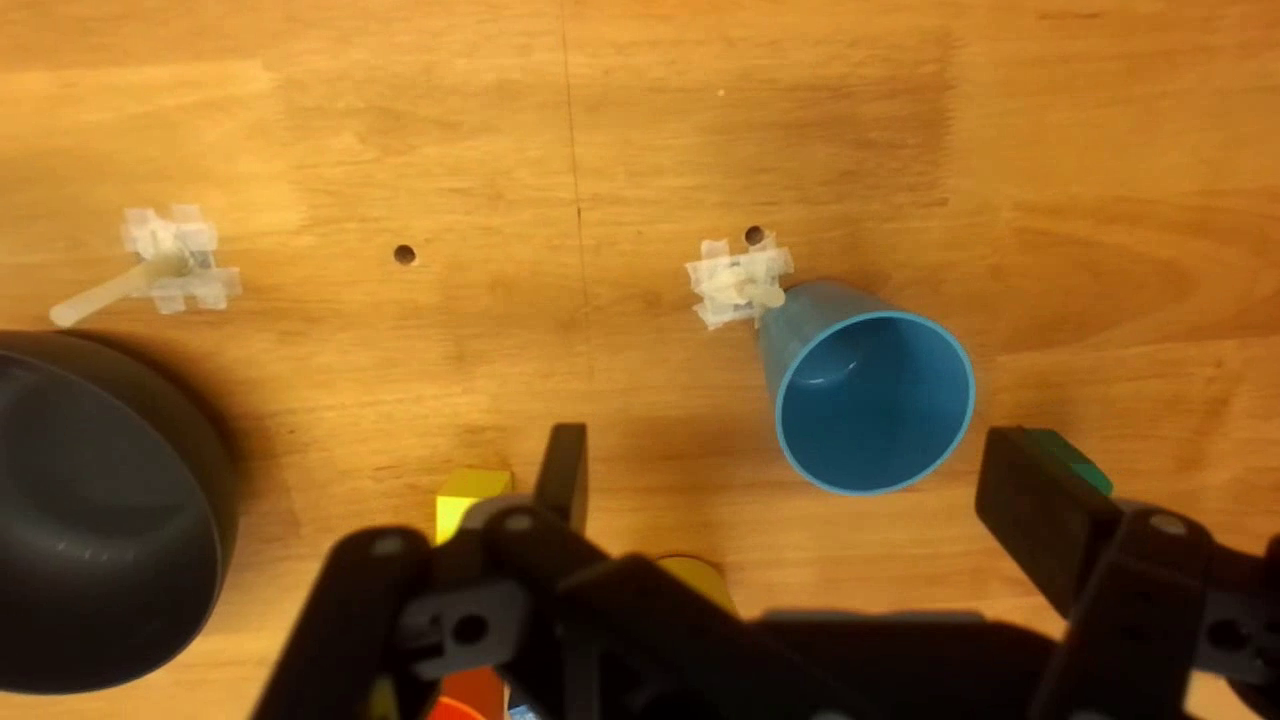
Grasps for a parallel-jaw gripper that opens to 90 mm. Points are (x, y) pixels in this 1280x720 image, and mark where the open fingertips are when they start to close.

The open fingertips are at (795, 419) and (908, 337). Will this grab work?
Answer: No

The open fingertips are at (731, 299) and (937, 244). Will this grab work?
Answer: No

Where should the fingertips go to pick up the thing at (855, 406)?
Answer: [[763, 445], [943, 309]]

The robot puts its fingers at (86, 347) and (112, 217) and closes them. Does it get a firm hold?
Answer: Yes

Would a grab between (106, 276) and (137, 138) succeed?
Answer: No

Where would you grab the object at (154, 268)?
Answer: [[71, 262], [127, 334]]

